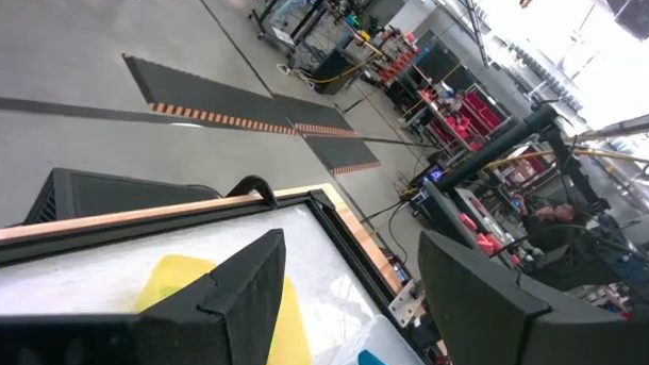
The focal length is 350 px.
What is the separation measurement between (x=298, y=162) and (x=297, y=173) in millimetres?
162

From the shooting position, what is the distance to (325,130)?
3.594 m

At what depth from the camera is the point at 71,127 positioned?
1.485 m

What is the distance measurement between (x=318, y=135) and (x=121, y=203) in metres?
2.655

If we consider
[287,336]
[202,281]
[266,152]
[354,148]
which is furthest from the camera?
[354,148]

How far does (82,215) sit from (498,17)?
17.653 ft

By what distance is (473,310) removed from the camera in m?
0.075

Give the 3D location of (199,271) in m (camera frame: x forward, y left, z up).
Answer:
(0.395, 0.144, -0.103)

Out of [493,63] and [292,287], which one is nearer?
[292,287]

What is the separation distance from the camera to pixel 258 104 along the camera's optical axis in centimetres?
291.9

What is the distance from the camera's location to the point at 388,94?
19.359ft

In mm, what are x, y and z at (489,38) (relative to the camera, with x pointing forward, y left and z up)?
(4776, -2298, 1995)

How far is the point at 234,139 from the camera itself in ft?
7.598

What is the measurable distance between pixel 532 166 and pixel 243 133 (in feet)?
11.418

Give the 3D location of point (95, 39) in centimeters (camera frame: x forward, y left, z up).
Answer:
(197.8, 133.4, 82.9)

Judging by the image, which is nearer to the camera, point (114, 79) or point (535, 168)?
point (114, 79)

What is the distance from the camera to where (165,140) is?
1835mm

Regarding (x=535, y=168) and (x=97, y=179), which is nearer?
(x=97, y=179)

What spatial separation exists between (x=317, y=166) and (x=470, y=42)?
3426 millimetres

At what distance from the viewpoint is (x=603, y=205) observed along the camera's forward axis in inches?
40.95

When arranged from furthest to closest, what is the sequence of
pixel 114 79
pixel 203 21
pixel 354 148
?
1. pixel 354 148
2. pixel 203 21
3. pixel 114 79

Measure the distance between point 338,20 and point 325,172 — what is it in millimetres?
2404

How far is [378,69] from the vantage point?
5.505 m
